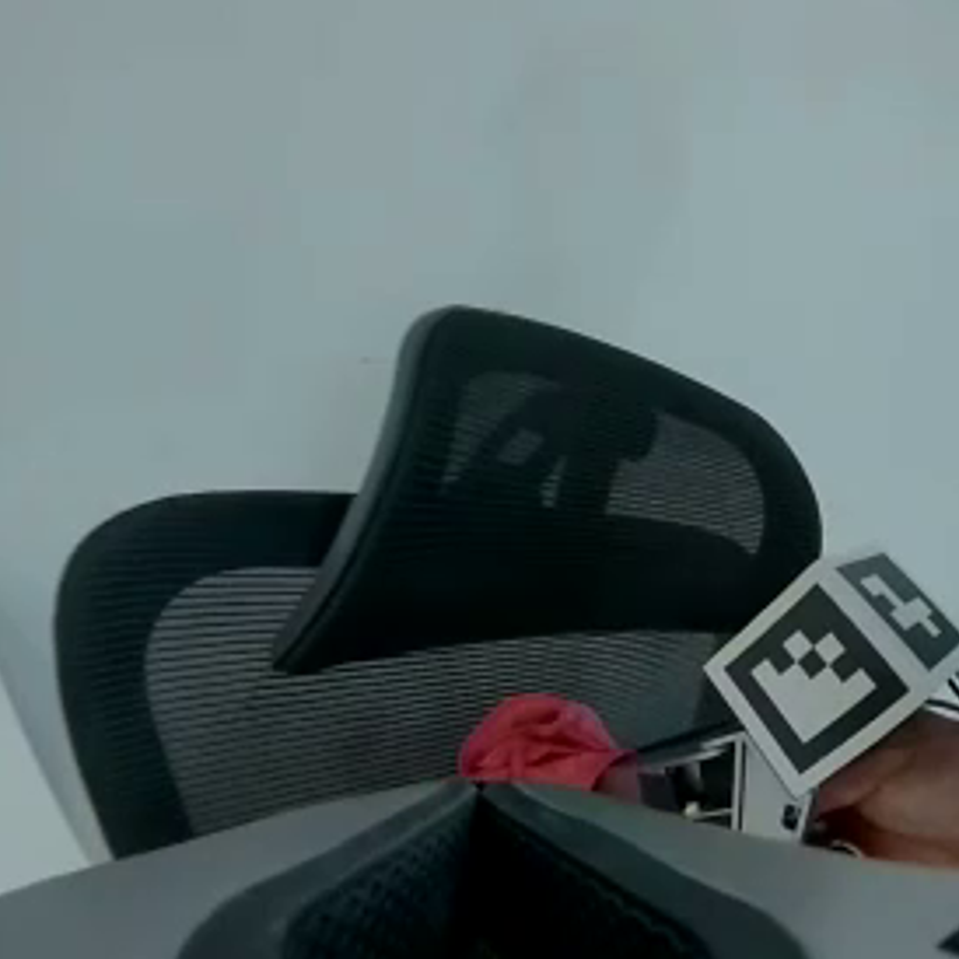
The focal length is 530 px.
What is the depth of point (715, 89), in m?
0.531
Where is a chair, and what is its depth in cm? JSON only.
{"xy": [540, 519], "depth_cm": 27.3}
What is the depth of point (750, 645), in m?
0.185
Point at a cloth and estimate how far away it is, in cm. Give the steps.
Position in the image: (547, 743)
Opposite edges: (472, 735), (622, 745)
Size in the image = √((622 - 472)² + (745 - 735)²) = 150 px
Physical size ≈ 8.7 cm
Depth = focal length · physical size / size in the image = 530 · 8.7 / 150 = 30.7 cm
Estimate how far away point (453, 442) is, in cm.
20.4
